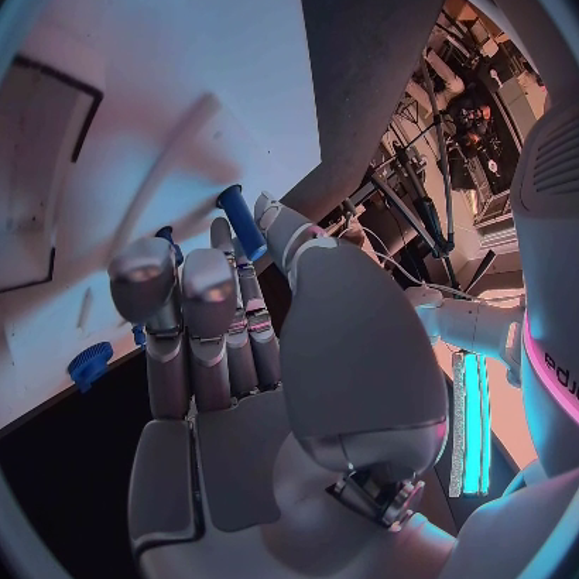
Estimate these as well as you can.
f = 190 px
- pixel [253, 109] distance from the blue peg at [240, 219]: 5.5 centimeters
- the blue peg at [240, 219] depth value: 11.7 centimeters
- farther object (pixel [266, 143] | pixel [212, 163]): Pixel [266, 143]
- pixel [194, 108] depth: 5.9 centimeters
